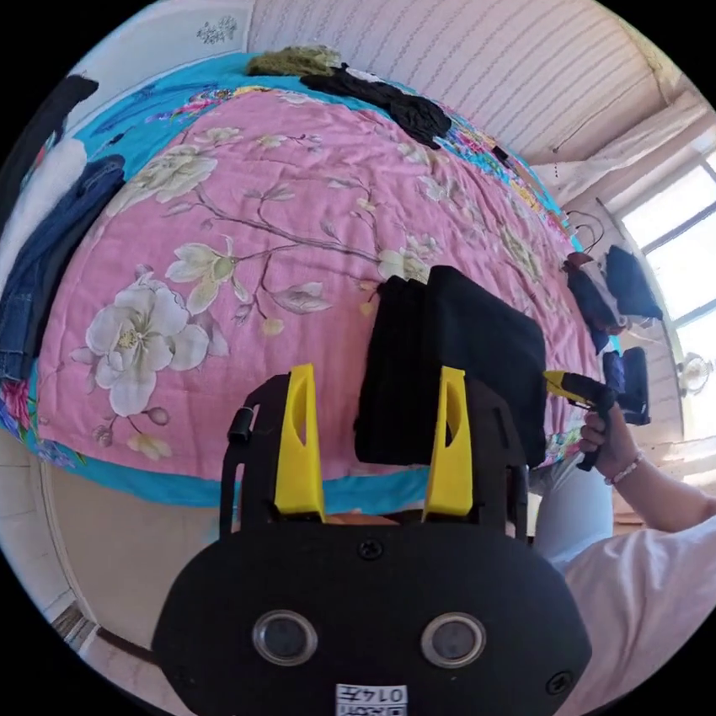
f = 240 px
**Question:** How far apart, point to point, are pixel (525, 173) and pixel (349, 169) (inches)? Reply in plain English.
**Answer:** Pixel (349, 169) lies at a distance from pixel (525, 173) of about 62.2 inches.

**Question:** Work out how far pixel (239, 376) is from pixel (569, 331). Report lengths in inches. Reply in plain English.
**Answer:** A straight line from pixel (239, 376) to pixel (569, 331) would be 26.9 inches long.

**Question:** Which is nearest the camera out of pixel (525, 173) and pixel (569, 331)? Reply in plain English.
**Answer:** Depth-wise, of pixel (525, 173) and pixel (569, 331), the nearer is pixel (569, 331).

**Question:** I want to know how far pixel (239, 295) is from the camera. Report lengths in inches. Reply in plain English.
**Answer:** The estimated depth of pixel (239, 295) from the camera is 8.0 inches.

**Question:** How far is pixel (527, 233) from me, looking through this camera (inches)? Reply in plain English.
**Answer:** Pixel (527, 233) is at a depth of 21.2 inches.

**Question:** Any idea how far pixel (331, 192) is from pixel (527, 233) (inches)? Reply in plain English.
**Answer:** Pixel (331, 192) and pixel (527, 233) sit about 24.3 inches from each other.

